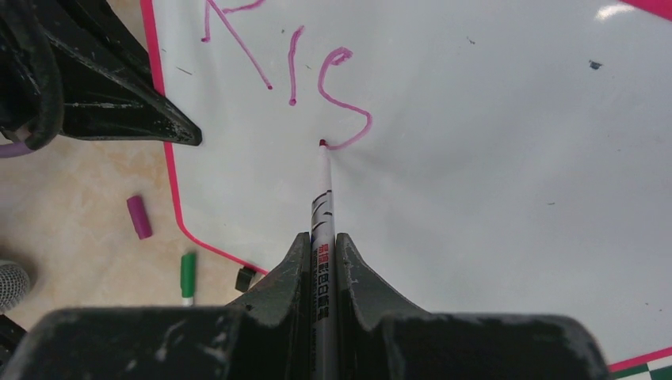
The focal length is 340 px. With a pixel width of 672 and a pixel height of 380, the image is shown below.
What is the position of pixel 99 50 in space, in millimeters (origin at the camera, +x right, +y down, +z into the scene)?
(-124, -74, 177)

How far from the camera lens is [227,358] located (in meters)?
0.031

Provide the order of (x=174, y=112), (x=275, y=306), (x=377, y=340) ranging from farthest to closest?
(x=174, y=112) → (x=275, y=306) → (x=377, y=340)

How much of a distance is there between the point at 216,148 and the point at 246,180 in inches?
1.12

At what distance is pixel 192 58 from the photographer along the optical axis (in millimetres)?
173

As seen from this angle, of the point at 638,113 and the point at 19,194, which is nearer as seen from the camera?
the point at 638,113

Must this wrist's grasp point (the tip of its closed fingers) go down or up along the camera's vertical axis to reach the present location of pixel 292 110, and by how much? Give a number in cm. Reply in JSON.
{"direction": "up", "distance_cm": 6.2}

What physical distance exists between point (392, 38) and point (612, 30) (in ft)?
0.240

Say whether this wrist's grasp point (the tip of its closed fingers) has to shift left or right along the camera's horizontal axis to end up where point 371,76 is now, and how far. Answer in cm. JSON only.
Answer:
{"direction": "right", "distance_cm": 1.9}

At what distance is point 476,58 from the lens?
0.131 meters

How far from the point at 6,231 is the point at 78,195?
0.081 meters

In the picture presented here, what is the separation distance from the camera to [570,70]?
12.4 centimetres

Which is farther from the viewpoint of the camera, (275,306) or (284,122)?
(284,122)

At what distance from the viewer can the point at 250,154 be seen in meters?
0.209

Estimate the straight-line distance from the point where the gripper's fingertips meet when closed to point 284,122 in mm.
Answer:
71

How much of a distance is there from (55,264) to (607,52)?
17.61 inches

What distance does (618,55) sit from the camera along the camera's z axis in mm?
116

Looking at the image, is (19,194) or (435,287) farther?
(19,194)

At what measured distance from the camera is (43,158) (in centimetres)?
33.4

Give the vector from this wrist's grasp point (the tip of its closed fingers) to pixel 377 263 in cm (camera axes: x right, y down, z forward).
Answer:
(3.4, 3.0, 9.6)

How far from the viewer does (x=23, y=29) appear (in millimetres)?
116

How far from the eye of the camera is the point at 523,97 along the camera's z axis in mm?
135

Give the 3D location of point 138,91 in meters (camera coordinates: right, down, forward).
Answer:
(-0.109, -0.056, 0.187)

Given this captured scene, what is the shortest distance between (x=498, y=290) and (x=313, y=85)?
0.176 metres

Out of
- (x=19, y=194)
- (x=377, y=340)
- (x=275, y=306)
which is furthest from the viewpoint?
(x=19, y=194)

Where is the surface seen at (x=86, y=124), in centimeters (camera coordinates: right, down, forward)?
(-15.1, -4.1, 20.5)
